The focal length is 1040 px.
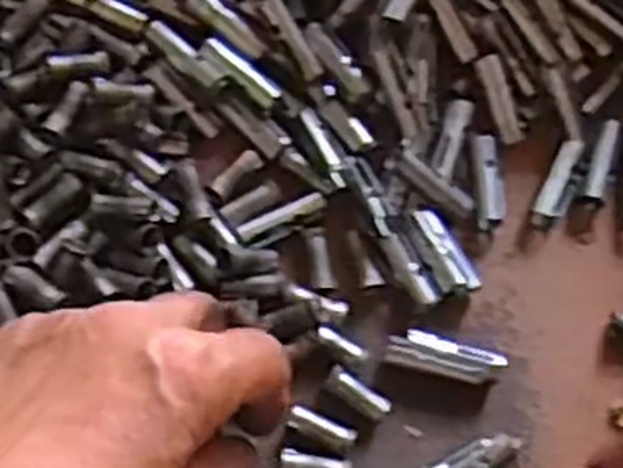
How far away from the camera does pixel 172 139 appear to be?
16.18 inches

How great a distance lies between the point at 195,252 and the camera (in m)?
0.405

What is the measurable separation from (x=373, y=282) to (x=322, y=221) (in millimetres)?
33

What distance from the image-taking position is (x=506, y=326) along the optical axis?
415 millimetres

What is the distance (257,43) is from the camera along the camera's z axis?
16.51 inches

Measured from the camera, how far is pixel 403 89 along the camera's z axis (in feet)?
1.382

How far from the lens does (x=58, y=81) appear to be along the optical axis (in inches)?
15.63

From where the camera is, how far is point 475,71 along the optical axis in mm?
438

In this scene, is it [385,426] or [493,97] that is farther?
[493,97]

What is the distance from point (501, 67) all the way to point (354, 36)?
6.1 cm

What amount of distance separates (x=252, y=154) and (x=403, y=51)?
75 millimetres

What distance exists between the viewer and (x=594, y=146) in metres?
0.439

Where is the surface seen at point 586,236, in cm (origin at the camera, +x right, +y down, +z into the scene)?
(11.0, 0.1, 43.3)

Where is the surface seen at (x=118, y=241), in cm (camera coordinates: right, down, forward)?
(-7.4, 0.3, 39.4)

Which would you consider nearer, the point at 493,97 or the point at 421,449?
the point at 421,449

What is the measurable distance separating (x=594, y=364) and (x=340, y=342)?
10.1 centimetres

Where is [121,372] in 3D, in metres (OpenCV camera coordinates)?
(-0.051, 0.037, 0.276)

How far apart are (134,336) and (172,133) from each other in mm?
145

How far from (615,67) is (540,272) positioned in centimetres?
9.4

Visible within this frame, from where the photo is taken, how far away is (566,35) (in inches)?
17.79

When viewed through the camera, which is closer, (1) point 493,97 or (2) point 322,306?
(2) point 322,306
